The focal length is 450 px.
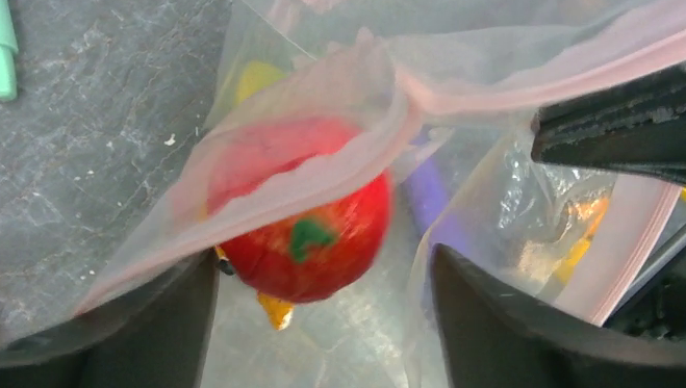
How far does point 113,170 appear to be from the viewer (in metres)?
0.349

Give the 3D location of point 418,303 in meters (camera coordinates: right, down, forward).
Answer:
(0.068, 0.098, 0.404)

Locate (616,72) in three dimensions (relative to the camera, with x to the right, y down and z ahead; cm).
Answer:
(5.5, -2.5, 9.2)

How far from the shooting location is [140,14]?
0.372m

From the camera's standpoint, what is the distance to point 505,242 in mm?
433

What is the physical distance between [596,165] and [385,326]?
1.009 feet

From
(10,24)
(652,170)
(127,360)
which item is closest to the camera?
(127,360)

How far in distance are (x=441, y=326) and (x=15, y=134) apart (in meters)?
0.352

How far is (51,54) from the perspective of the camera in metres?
0.348

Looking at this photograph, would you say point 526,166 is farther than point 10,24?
Yes

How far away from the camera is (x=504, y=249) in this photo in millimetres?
432

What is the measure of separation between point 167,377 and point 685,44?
126mm

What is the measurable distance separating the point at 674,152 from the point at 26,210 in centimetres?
38.5

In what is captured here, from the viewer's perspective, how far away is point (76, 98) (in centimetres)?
34.9

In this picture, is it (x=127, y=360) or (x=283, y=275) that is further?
(x=283, y=275)

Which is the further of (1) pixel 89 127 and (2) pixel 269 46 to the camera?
(2) pixel 269 46

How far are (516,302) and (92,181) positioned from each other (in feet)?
1.118

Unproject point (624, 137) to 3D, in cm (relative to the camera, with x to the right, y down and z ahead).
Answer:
(6.0, -1.2, 9.8)

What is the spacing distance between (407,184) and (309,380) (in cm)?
19.0

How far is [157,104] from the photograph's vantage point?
1.200 feet

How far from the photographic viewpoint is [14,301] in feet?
1.038

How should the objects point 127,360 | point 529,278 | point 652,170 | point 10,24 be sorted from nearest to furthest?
point 127,360, point 652,170, point 10,24, point 529,278

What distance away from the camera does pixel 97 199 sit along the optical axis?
0.342 m
